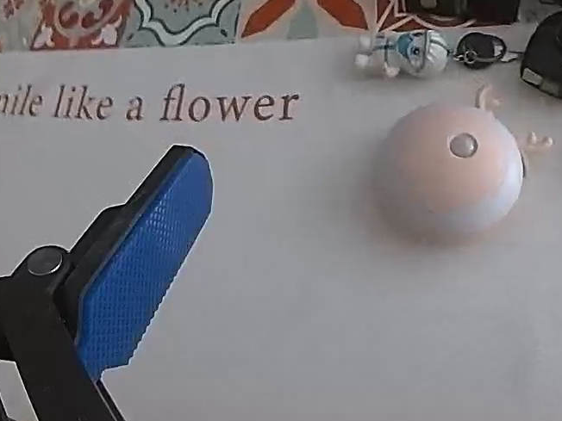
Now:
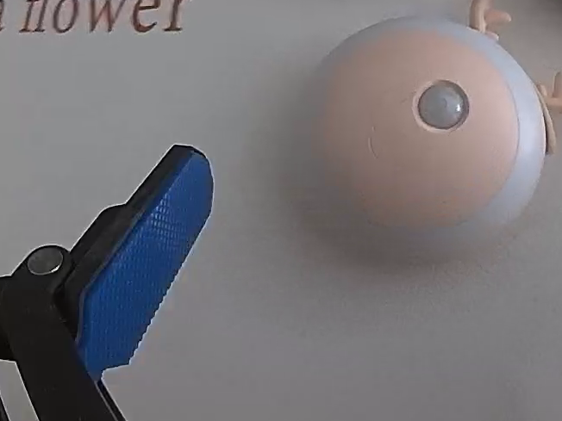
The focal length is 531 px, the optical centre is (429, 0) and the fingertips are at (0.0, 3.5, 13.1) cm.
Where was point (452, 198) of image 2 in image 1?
[470, 194]
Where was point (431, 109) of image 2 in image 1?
[456, 147]
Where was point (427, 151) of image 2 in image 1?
[454, 170]
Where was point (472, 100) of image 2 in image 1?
[480, 142]
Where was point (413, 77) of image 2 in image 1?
[445, 131]
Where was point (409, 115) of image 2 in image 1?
[444, 150]
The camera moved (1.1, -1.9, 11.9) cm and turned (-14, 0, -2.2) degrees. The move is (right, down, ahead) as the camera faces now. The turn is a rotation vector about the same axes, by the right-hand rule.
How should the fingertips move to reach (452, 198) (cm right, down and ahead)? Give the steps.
Same point in image 1: (470, 194)
Lens distortion: small
With the camera's turn undone = (470, 194) rotated by (14, 0, 2.2) degrees = (463, 58)
Parallax in y = 58 - 198 = -140 px
Pixels from centre = 58 - 0 = 58 px
Depth = (focal length * move down - pixels from centre * move ahead) / parallax = (531 * (-1.9) - 58 * 11.9) / (-140) = (-1008.9 - 690.2) / (-140) = -1699.1 / (-140) = 12.1 cm
Right of the camera: about 0.5 cm
Down from the camera: about 4.8 cm
Offset = (right, down, depth) - fingertips = (0.5, 4.8, 12.1) - (0.0, 3.5, 13.1) = (0.5, 1.3, -1.0) cm
Between the fingers? yes
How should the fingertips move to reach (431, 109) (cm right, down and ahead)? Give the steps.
Same point in image 1: (456, 147)
Lens distortion: small
With the camera's turn undone = (456, 147) rotated by (14, 0, 2.2) degrees = (452, 15)
Parallax in y = 15 - 109 = -94 px
Pixels from centre = 15 - 0 = 15 px
Depth = (focal length * move down - pixels from centre * move ahead) / parallax = (531 * (-1.9) - 15 * 11.9) / (-94) = (-1008.9 - 178.5) / (-94) = -1187.4 / (-94) = 12.6 cm
Right of the camera = (x - centre x) * depth / focal length = (431 - 429) * 12.6 / 531 = 0.0 cm
Down from the camera = (y - centre y) * depth / focal length = (109 - 0) * 12.6 / 531 = 2.6 cm
Offset = (right, down, depth) - fingertips = (0.0, 2.6, 12.6) - (0.0, 3.5, 13.1) = (0.0, -0.9, -0.5) cm
Between the fingers? yes
